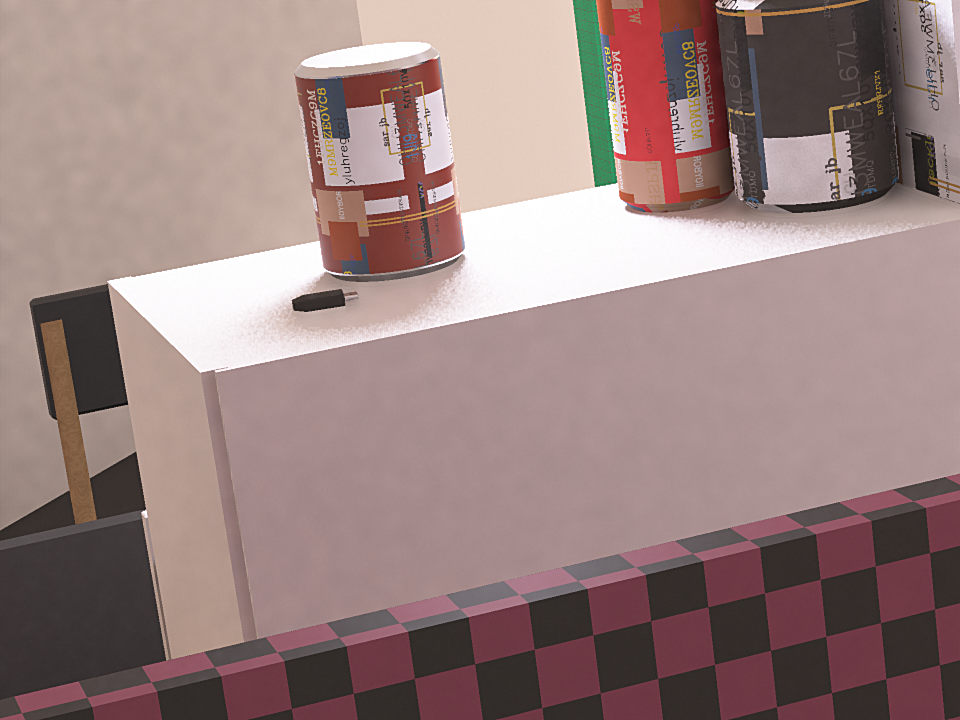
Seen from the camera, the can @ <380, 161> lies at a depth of one hundred thirty centimetres.
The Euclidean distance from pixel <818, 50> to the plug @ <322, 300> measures twenty-eight centimetres.
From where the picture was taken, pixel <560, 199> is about one hundred forty-six centimetres away.
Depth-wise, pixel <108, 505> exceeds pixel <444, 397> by four hundred thirteen centimetres.
